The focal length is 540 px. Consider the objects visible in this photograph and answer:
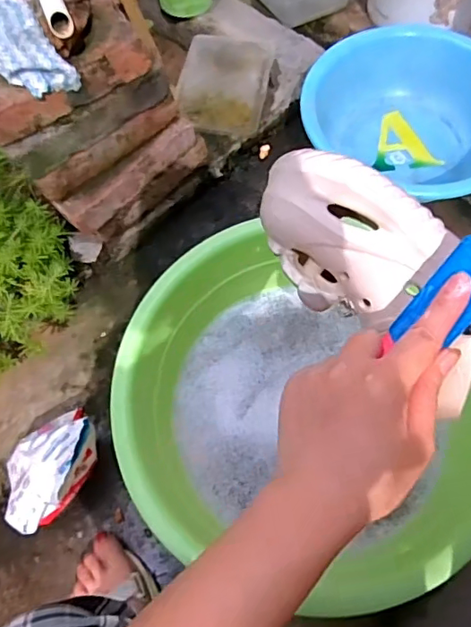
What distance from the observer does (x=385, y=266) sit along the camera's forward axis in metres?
0.33

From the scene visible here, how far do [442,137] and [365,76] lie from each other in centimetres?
18.5

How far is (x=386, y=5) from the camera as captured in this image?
1067 mm

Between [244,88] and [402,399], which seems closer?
[402,399]

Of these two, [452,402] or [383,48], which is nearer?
[452,402]

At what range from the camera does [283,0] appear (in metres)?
1.07

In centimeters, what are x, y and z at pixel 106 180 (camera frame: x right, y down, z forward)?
(-19.2, -19.9, 79.0)

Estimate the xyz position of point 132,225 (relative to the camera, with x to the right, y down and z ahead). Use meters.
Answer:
(-0.166, -0.143, 0.866)

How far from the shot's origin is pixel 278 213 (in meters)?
0.34

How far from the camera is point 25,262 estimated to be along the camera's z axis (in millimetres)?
706

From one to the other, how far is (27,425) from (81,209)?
0.33 m

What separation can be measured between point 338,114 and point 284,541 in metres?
0.93

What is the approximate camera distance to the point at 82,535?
2.433 ft

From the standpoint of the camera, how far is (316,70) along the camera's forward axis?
902 mm

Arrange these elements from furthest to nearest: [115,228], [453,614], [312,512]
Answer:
[115,228] → [453,614] → [312,512]

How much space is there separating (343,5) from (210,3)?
283 millimetres

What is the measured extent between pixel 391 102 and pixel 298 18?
0.947 ft

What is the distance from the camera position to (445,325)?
0.931 ft

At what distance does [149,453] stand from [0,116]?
43.6 centimetres

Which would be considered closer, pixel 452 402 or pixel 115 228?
pixel 452 402

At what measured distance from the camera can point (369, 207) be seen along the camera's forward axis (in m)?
0.32

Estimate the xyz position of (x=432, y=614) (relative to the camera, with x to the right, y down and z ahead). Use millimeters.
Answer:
(241, 367, 670)

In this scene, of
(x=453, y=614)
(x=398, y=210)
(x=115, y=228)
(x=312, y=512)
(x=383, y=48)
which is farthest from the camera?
(x=383, y=48)
